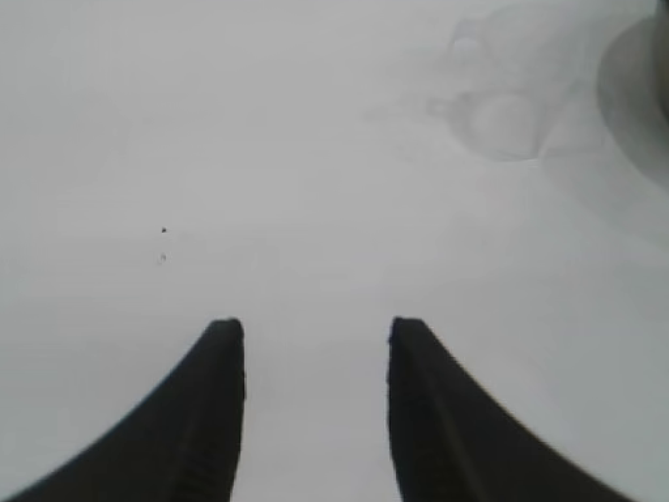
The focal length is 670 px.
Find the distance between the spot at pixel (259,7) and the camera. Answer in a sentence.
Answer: The camera sees the spot at pixel (259,7) at a depth of 0.540 m.
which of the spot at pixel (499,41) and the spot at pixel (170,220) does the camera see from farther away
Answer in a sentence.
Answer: Between the spot at pixel (499,41) and the spot at pixel (170,220), the greater distance from the camera belongs to the spot at pixel (499,41).
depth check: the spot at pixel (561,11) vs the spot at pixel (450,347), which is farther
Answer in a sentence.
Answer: Between the spot at pixel (561,11) and the spot at pixel (450,347), the object deeper in the scene is the spot at pixel (561,11).
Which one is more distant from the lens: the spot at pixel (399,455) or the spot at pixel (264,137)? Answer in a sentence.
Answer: Between the spot at pixel (399,455) and the spot at pixel (264,137), the one lying at greater depth is the spot at pixel (264,137).
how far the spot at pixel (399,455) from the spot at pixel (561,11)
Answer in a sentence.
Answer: distance from the spot at pixel (399,455) to the spot at pixel (561,11) is roughly 0.506 m
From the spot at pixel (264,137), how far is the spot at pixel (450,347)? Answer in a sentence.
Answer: The direct distance between the spot at pixel (264,137) and the spot at pixel (450,347) works out to 0.194 m.
